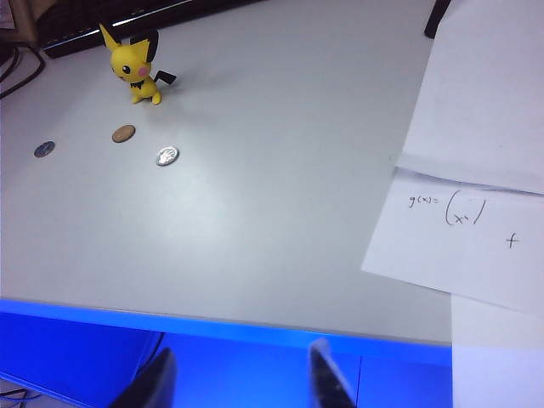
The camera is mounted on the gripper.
[request] For the gripper to distance itself from the doll at 136,72, does it need to move left or right?
1. right
2. left
[reply] 1
[request] Tell me: which way should the gripper move sideways to line up with the coin at 124,133, left or right?
1. right
2. left
[reply] 2
